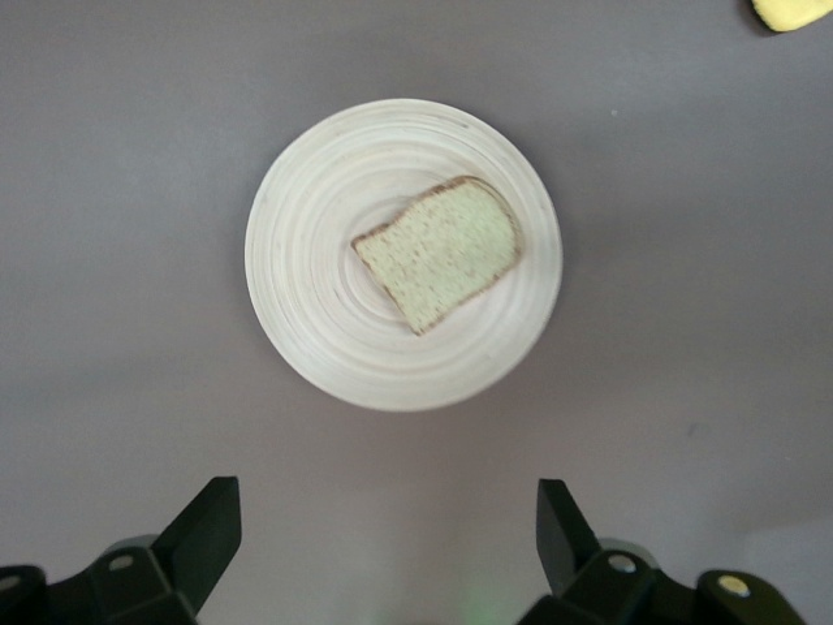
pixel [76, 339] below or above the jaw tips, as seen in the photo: above
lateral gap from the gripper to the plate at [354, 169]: left 5.3 centimeters
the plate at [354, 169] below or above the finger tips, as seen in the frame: above
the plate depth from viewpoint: 48.1 centimeters
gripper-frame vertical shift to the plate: up 17.5 centimeters
